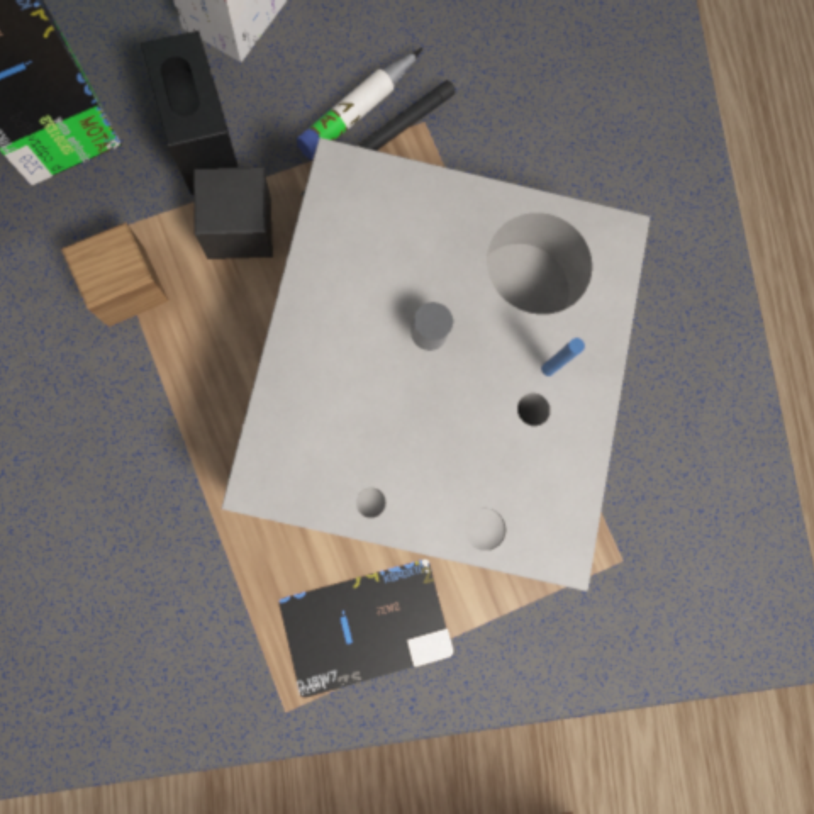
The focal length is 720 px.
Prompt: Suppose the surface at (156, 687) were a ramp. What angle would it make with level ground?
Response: 0°

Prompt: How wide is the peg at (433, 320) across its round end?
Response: 1.8 cm

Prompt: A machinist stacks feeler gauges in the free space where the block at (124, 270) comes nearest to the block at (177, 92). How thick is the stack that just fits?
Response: 4.2 cm

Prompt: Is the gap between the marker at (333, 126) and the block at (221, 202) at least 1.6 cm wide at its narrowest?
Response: yes

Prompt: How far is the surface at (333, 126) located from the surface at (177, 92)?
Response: 9.0 cm

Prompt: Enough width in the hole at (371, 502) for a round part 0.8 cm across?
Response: yes

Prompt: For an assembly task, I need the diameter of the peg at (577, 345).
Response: 0.7 cm

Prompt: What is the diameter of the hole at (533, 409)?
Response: 1.6 cm

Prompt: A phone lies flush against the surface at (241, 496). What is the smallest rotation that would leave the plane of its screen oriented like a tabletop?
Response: 0°

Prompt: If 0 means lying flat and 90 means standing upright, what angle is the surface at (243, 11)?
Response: 90°

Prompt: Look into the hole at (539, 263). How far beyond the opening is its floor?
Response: 3.9 cm

